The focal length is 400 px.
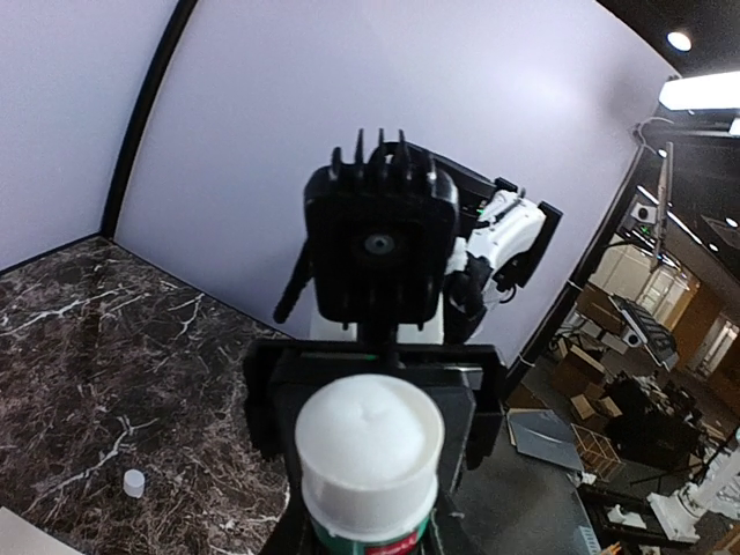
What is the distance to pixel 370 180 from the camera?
9.6cm

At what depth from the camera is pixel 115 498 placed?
0.32 metres

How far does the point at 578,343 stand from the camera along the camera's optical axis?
3.69 metres

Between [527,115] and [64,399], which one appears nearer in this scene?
[64,399]

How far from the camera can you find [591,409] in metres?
2.91

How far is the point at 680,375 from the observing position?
3877mm

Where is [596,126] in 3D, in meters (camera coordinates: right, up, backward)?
(0.482, 0.312, -0.673)

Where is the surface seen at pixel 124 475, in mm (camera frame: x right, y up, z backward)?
(-252, -210, -337)

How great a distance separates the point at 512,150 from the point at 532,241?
0.36 meters

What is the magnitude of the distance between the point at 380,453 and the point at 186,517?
59mm

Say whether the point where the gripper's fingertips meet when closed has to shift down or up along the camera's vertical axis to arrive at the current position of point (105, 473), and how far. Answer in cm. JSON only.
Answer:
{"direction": "down", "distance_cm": 16.2}

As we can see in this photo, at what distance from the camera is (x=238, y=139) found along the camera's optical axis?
0.75m

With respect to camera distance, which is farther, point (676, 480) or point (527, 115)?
point (676, 480)

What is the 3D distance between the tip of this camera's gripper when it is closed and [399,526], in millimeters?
40

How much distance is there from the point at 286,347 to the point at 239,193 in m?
0.70

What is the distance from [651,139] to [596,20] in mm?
272

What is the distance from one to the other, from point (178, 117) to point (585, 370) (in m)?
3.75

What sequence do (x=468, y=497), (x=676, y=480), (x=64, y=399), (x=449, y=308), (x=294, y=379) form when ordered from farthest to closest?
(x=676, y=480), (x=468, y=497), (x=64, y=399), (x=449, y=308), (x=294, y=379)

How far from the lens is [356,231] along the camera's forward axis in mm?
103

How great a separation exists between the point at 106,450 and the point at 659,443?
3.93 meters

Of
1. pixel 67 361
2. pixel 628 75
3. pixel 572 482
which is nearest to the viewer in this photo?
pixel 67 361

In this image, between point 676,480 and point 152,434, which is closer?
point 152,434

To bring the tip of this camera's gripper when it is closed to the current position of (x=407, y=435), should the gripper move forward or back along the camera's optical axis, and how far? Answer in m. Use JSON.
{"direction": "back", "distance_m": 0.040}

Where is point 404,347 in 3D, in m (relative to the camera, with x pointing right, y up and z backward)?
(0.017, -0.027, -0.153)

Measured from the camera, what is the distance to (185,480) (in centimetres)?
39.4

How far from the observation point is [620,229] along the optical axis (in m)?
0.72

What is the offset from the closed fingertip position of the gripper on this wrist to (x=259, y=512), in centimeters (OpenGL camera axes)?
(-12.2, -22.3, -31.3)
